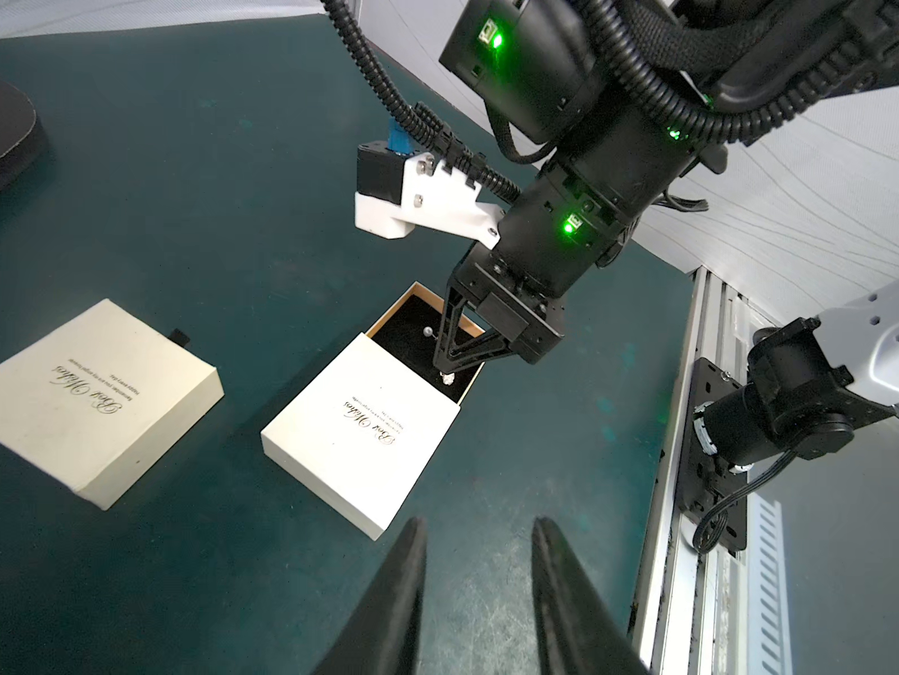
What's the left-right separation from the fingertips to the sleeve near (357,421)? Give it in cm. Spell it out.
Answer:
left by eight centimetres
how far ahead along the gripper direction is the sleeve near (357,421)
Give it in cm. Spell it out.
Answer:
thirteen centimetres
